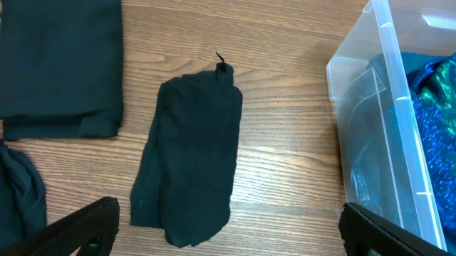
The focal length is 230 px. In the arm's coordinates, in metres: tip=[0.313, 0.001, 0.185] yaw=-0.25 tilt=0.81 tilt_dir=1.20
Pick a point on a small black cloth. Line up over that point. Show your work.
Small black cloth: at (182, 188)
Spot straight below the gripper: (208, 211)
Offset right in the image ≈ -0.028 m
Offset up in the image ≈ 0.023 m
Image right, in the arm's axes = (cos(yaw), sin(yaw)) = (cos(-0.25), sin(-0.25)) = (0.969, -0.247)
Image up, in the arm's axes = (-sin(yaw), cos(yaw)) = (0.247, 0.969)
Move = offset right × image right + offset up × image up = -0.028 × (0.969, -0.247) + 0.023 × (0.247, 0.969) = (-0.021, 0.029) m
Target = tip + move = (0.313, 0.001) + (-0.021, 0.029) = (0.292, 0.030) m
Length of the move = √((-0.021)² + 0.029²) = 0.036 m
Already lined up (within 0.02 m)? 0.036 ≥ 0.02, so no
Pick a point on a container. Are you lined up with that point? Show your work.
Container: at (401, 25)
Spot straight below the gripper: (208, 211)
Offset right in the image ≈ 0.230 m
Offset up in the image ≈ 0.221 m
Image right, in the arm's axes = (cos(yaw), sin(yaw)) = (cos(-0.25), sin(-0.25)) = (0.969, -0.247)
Image up, in the arm's axes = (-sin(yaw), cos(yaw)) = (0.247, 0.969)
Move = offset right × image right + offset up × image up = 0.230 × (0.969, -0.247) + 0.221 × (0.247, 0.969) = (0.277, 0.157) m
Target = tip + move = (0.313, 0.001) + (0.277, 0.157) = (0.590, 0.158) m
Length of the move = √(0.277² + 0.157²) = 0.318 m
Lined up (within 0.02 m)? 0.318 ≥ 0.02, so no
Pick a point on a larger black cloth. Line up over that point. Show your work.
Larger black cloth: at (62, 43)
Spot straight below the gripper: (208, 211)
Offset right in the image ≈ -0.181 m
Offset up in the image ≈ 0.184 m
Image right, in the arm's axes = (cos(yaw), sin(yaw)) = (cos(-0.25), sin(-0.25)) = (0.969, -0.247)
Image up, in the arm's axes = (-sin(yaw), cos(yaw)) = (0.247, 0.969)
Move = offset right × image right + offset up × image up = -0.181 × (0.969, -0.247) + 0.184 × (0.247, 0.969) = (-0.130, 0.223) m
Target = tip + move = (0.313, 0.001) + (-0.130, 0.223) = (0.183, 0.224) m
Length of the move = √((-0.130)² + 0.223²) = 0.258 m
Already lined up (within 0.02 m)? 0.258 ≥ 0.02, so no
